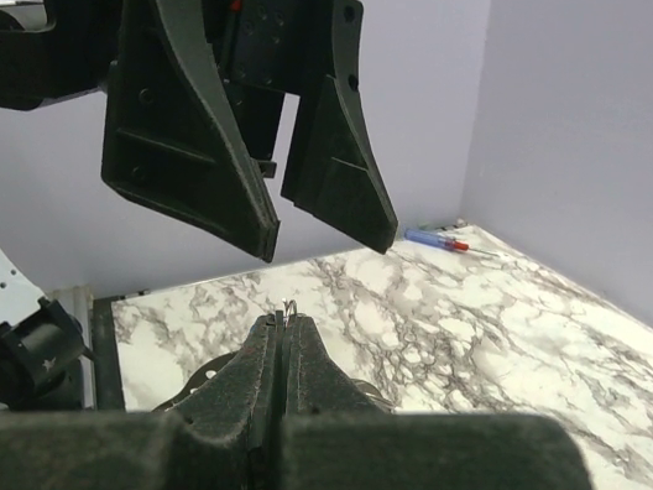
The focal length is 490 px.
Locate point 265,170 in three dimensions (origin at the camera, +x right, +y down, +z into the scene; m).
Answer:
(-0.032, -0.038, 0.251)

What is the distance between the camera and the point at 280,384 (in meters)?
0.091

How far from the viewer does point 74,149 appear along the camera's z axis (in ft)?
2.240

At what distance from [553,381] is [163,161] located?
0.579m

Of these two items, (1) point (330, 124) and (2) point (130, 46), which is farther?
(1) point (330, 124)

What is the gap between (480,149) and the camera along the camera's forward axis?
0.963 meters

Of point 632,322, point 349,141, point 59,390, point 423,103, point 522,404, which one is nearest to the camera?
point 349,141

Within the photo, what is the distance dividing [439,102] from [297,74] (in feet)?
2.422

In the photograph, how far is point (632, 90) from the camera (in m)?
0.683

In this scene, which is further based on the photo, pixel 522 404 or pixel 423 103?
pixel 423 103

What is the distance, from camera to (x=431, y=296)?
30.25 inches

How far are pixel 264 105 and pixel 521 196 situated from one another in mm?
763

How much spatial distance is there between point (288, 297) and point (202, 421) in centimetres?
69.2

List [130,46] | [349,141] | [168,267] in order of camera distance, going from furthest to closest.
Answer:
1. [168,267]
2. [349,141]
3. [130,46]

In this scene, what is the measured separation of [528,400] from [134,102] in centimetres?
55.7

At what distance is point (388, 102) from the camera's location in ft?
2.847

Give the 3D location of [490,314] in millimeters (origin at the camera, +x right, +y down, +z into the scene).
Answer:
(244, 105, 727)

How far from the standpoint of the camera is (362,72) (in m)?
0.823

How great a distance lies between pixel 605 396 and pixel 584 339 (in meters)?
0.111

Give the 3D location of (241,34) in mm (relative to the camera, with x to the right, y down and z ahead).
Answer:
(-36, -90, 209)

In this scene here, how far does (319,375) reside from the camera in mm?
93

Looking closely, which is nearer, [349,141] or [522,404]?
[349,141]

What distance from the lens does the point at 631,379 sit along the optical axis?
60.9cm
